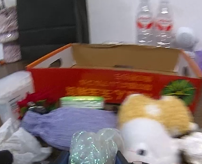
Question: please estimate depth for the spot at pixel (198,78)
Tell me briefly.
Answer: 0.249 m, roughly.

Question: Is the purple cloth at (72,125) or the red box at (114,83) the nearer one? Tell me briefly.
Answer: the purple cloth

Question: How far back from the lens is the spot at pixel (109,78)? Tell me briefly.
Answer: Around 0.290 m.

